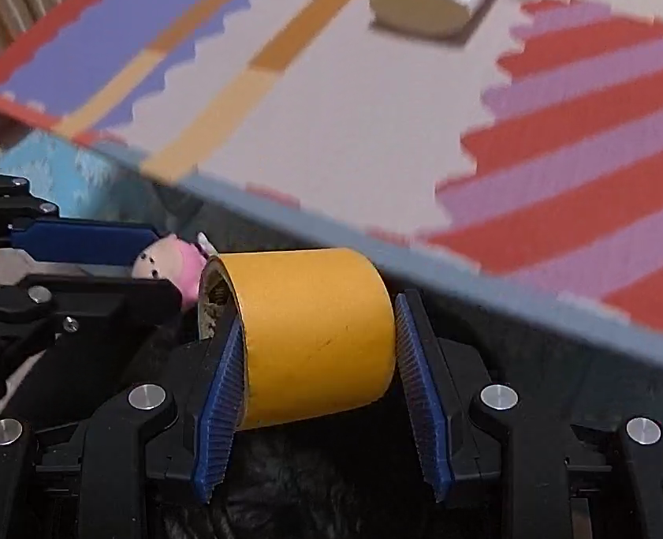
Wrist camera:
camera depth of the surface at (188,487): 6.9 centimeters
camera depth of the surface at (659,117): 16.8 centimeters
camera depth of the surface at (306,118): 20.5 centimeters
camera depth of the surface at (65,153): 66.9 centimeters
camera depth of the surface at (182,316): 16.8 centimeters
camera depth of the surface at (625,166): 15.9 centimeters
